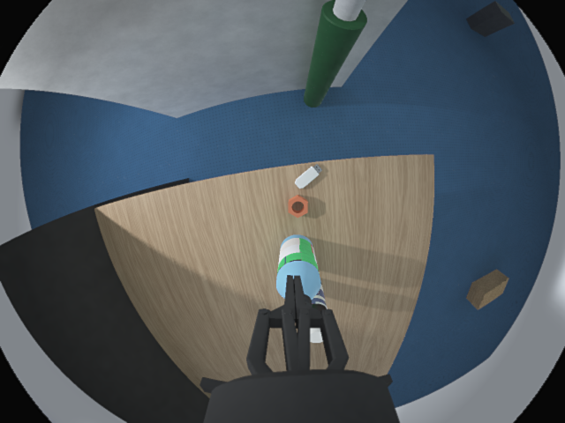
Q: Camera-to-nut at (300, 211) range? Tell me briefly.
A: 32.8 cm.
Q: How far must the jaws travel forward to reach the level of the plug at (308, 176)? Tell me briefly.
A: 18.4 cm ahead.
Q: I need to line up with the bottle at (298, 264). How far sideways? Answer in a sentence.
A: I'd say 1.1 cm to the right.
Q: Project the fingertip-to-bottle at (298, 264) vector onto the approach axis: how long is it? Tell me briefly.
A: Approx. 8.5 cm.
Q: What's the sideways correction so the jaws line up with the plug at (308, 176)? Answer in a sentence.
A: That's 3.1 cm to the right.
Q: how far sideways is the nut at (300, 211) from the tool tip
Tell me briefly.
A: About 1.9 cm to the right.
